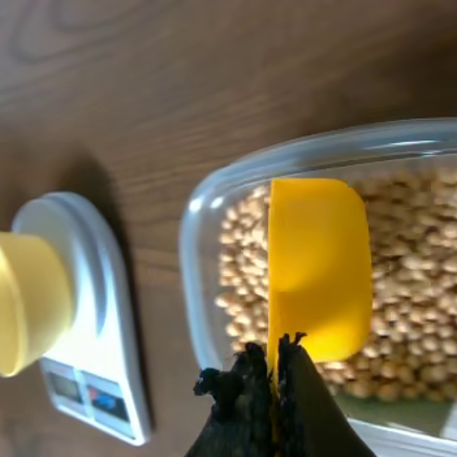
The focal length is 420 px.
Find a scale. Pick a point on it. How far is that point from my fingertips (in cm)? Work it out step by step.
Where the fingertips would meet: pixel (259, 387), depth ≈ 9.5 cm
Scale: pixel (89, 363), depth ≈ 37.2 cm
Forward = object depth - fingertip depth = 37.2 - 9.5 = 27.7 cm
Right of the fingertips ≈ -15.1 cm
Down from the fingertips ≈ 8.2 cm
Straight-line distance = √(forward² + right² + down²) = √(27.7² + (-15.1)² + 8.2²) = 32.6 cm
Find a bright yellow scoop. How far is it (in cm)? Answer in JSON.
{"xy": [318, 227], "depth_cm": 11.9}
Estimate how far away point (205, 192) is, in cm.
18.7
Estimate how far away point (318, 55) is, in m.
0.226
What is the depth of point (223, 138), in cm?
27.4
